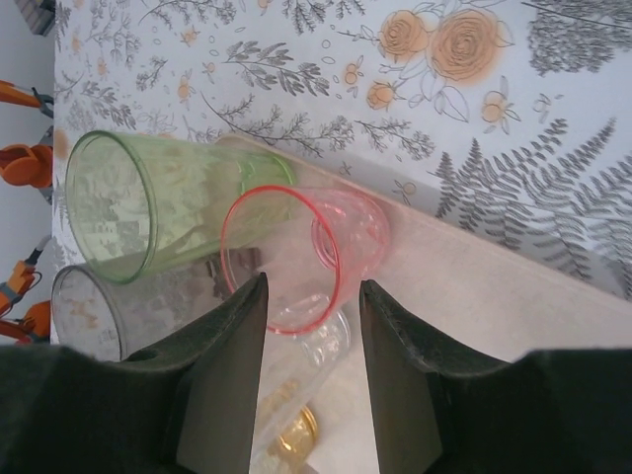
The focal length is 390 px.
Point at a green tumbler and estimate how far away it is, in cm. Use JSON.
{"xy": [150, 199], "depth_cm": 18.3}
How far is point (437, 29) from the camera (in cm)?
23.4
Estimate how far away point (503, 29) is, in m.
0.216
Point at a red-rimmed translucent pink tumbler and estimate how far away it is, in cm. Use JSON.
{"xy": [314, 239], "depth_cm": 30.6}
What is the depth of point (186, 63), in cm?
35.5
